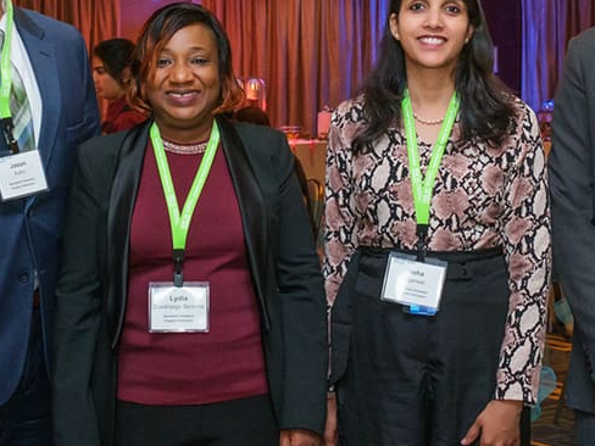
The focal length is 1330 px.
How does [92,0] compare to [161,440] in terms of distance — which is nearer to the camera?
[161,440]

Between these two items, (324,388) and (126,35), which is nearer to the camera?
(324,388)

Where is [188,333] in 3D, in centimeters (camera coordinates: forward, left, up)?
(260, 21, -22)

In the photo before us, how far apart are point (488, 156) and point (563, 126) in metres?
0.16

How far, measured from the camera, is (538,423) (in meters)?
6.03

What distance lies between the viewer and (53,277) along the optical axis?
8.76ft

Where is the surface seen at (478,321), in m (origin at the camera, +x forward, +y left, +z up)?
(2.63, -0.36, -0.20)

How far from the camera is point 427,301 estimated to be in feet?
8.52

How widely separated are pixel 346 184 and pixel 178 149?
0.35 metres

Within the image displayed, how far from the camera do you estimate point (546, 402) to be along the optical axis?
6.20 m

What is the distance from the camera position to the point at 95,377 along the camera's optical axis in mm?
2615

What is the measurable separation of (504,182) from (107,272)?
0.81 meters

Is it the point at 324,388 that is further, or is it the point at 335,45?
the point at 335,45

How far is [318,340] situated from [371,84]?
1.79 feet

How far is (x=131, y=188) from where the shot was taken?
8.52 feet

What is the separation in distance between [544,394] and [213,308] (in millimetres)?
815

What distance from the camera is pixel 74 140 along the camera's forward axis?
8.92 ft

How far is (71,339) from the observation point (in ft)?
8.53

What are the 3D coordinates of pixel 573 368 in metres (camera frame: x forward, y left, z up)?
(2.59, -0.54, -0.29)

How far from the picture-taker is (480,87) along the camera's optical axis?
2.71 meters

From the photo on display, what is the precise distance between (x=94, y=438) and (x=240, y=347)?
334 millimetres
